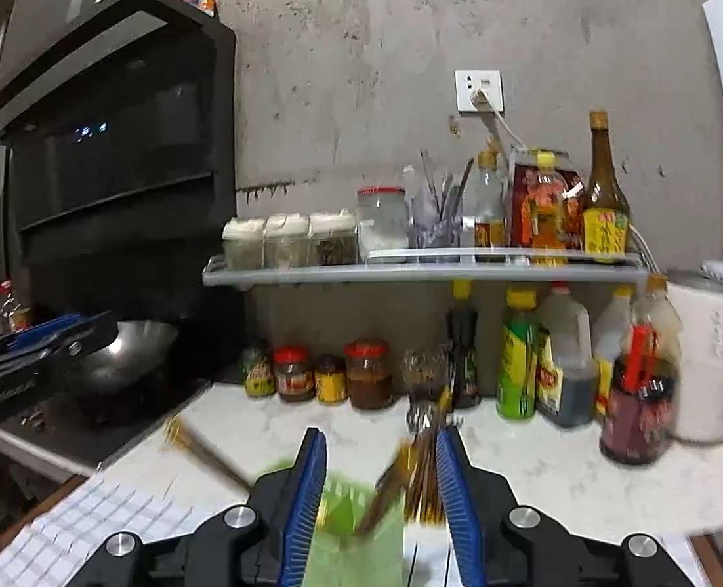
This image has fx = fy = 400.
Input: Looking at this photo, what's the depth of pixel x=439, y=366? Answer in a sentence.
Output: From the lens, pixel x=439, y=366 is about 0.735 meters away.
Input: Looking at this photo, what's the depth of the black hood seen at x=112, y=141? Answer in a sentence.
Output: From the lens, the black hood seen at x=112, y=141 is about 0.823 meters away.
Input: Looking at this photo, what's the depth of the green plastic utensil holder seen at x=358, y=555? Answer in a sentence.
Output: From the lens, the green plastic utensil holder seen at x=358, y=555 is about 0.270 meters away.
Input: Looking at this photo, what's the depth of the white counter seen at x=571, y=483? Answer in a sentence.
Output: From the lens, the white counter seen at x=571, y=483 is about 0.483 meters away.
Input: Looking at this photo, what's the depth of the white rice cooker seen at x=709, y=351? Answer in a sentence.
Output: From the lens, the white rice cooker seen at x=709, y=351 is about 0.459 meters away.
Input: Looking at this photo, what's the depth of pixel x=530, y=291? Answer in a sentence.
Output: From the lens, pixel x=530, y=291 is about 0.666 meters away.
